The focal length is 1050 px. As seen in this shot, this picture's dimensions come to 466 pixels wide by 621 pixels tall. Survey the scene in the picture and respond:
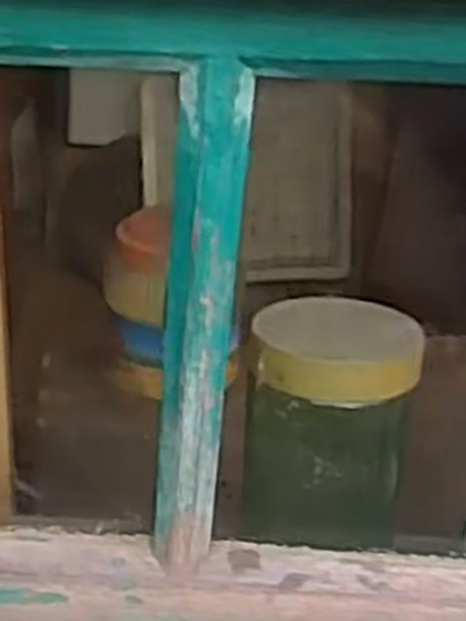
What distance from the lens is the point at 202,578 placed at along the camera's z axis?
0.549 meters

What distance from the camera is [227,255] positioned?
1.544 feet

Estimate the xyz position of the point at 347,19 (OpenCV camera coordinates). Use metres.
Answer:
(0.043, -0.111, 0.420)

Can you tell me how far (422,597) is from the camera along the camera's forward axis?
0.561m

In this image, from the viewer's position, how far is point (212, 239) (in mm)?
464

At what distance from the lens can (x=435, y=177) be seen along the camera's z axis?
1.911m

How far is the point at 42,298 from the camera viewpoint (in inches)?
46.86

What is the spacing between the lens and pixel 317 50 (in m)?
0.427

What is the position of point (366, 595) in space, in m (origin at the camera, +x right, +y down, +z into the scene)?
(0.071, 0.152, 0.557)

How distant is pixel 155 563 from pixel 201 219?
0.654 ft

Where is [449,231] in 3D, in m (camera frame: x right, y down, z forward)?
(0.384, -0.137, 1.944)

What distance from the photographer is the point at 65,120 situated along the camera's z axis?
114.6 cm

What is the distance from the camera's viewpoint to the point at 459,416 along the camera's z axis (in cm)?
128.3
